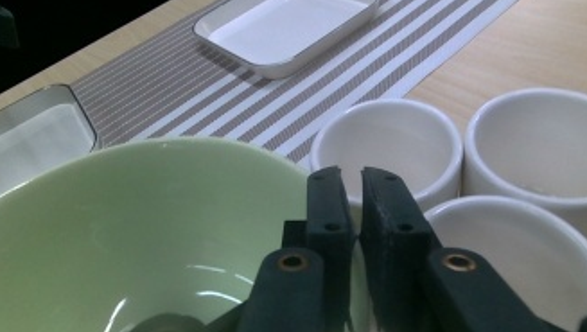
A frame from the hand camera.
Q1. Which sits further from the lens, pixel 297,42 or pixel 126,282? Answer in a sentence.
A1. Pixel 297,42, it's more distant.

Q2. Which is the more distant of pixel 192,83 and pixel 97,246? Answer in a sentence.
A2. Pixel 192,83 is further away.

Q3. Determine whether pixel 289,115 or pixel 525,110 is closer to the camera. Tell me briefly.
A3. Pixel 525,110.

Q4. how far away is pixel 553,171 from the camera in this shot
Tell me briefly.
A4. Somewhere near 0.18 metres.

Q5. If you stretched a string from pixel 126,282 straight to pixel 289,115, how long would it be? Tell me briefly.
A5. About 0.17 metres, straight-line.

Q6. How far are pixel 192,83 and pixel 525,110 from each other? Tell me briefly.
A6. 0.28 metres

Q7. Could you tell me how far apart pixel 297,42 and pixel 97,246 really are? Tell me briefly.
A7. Close to 0.26 metres.

